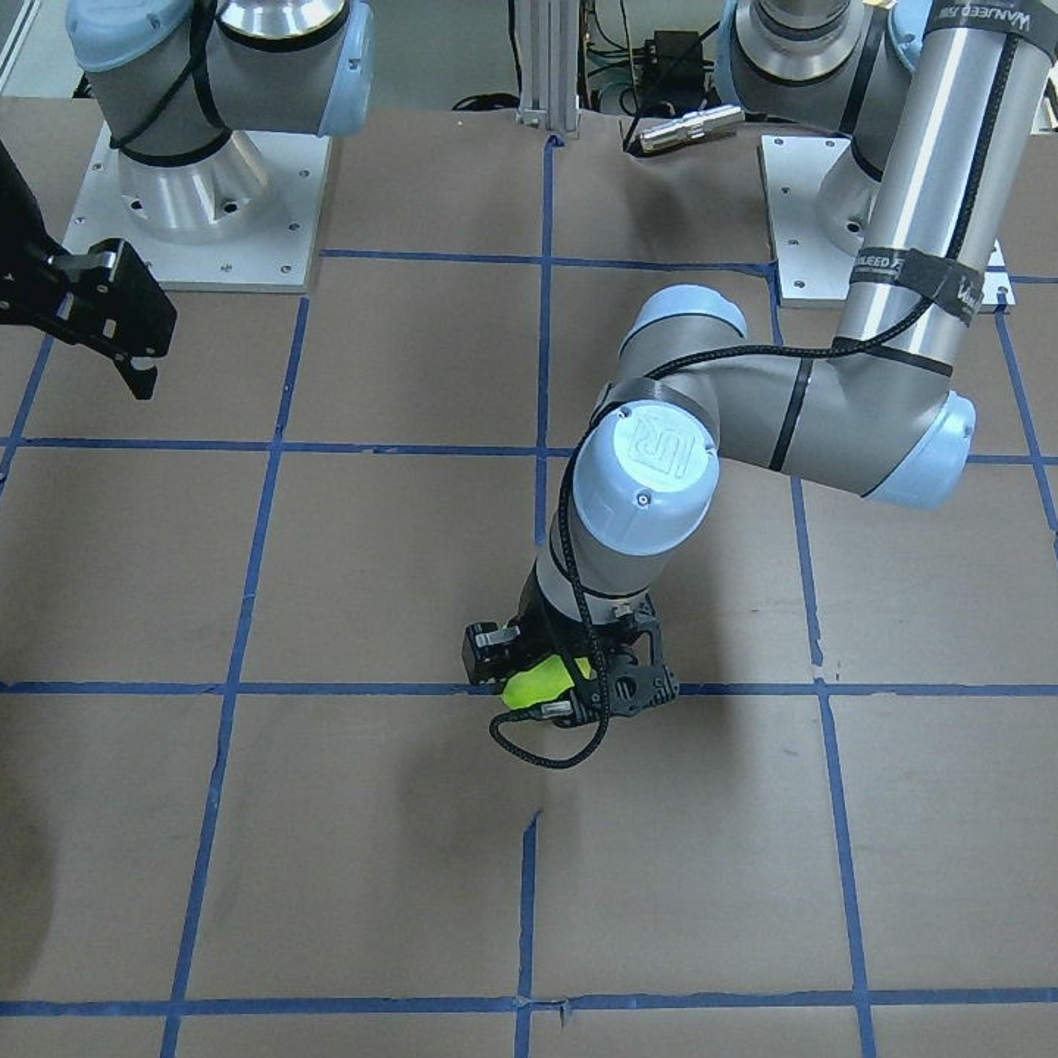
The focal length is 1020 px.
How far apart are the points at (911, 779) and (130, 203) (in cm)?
94.6
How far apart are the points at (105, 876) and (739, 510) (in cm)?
59.8
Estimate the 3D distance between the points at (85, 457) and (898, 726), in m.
0.77
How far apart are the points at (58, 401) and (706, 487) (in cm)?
72.6
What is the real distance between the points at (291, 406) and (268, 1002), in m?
0.53
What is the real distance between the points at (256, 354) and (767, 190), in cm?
58.4
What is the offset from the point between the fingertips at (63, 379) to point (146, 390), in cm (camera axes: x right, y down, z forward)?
4.9, 0.7, -0.7
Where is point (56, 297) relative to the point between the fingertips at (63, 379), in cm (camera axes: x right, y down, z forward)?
3.9, -2.8, -7.8
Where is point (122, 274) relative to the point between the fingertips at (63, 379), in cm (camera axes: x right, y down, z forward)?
7.3, -3.8, -8.2
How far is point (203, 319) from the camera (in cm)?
103.4
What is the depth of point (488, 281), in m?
1.08
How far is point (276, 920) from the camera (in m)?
0.75
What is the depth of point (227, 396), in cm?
98.9
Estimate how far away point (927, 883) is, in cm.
79.3
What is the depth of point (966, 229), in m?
0.59
